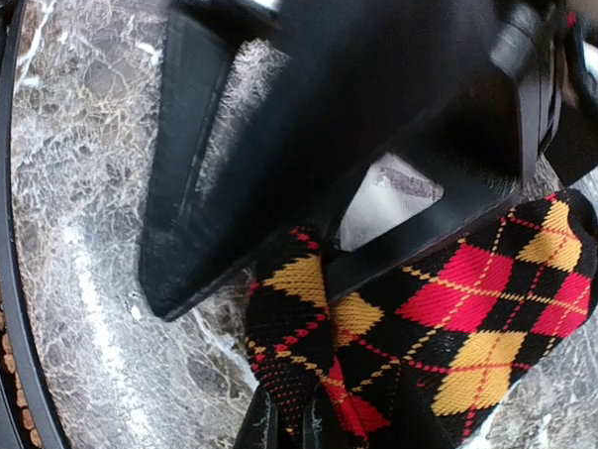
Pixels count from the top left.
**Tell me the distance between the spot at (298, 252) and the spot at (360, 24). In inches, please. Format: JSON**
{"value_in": 2.9}

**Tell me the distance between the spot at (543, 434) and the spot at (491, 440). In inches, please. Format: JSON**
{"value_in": 1.4}

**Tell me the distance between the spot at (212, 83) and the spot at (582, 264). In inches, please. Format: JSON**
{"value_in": 6.9}

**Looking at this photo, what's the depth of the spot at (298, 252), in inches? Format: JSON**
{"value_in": 3.8}

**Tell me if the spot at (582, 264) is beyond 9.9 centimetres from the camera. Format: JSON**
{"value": true}

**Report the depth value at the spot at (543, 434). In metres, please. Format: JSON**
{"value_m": 0.110}

